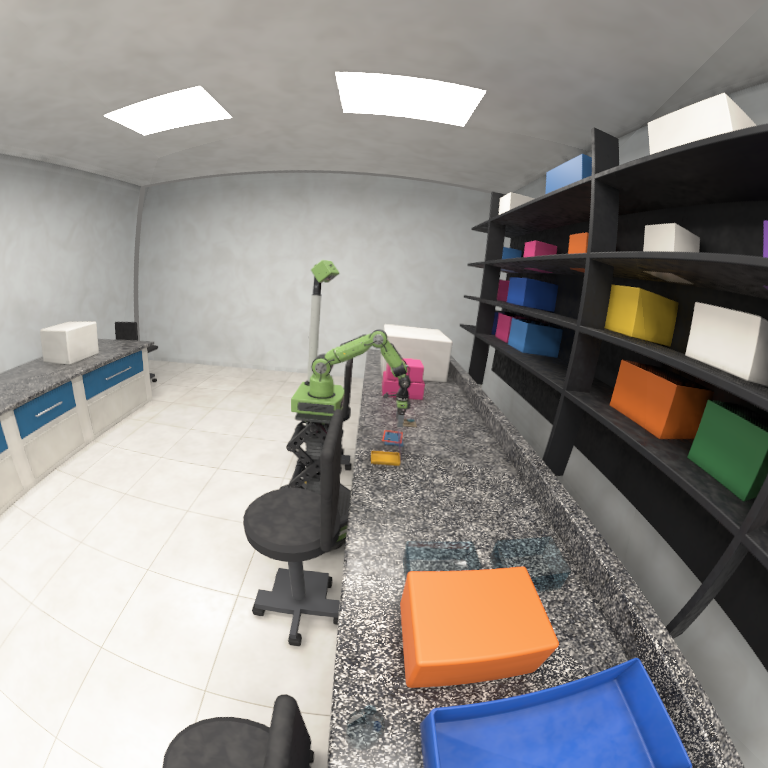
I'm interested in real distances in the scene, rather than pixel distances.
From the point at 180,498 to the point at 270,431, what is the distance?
132.3 centimetres

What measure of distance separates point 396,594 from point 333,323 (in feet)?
14.987

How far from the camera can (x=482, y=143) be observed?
2.679 meters

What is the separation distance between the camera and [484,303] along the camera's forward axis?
113.79 inches

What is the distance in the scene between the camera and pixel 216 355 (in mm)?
5165

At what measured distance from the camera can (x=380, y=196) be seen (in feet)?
14.653

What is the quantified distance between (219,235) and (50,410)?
3758mm

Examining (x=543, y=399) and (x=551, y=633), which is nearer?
(x=551, y=633)

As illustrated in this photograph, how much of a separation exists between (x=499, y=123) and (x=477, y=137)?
42.0 centimetres

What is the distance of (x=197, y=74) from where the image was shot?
4.657 feet

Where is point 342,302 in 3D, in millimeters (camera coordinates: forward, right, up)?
(4967, -632, 1242)

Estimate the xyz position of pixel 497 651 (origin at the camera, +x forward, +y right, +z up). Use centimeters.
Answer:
(52.6, 24.3, -57.3)

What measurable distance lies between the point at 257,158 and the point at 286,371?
10.844ft

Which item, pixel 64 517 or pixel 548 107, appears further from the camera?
pixel 548 107

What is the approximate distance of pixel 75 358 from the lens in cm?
234.0

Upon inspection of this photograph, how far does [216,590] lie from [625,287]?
2559mm

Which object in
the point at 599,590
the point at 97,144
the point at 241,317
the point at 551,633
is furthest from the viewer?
the point at 241,317

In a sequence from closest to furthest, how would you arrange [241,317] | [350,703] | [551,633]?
[350,703] → [551,633] → [241,317]

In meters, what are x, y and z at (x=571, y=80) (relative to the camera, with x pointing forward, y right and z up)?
(1.268, 1.209, 1.956)

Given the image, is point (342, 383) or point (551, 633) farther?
point (342, 383)

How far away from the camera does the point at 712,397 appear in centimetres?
91.1

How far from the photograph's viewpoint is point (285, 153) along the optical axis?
3.401m

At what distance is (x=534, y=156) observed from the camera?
2686 millimetres
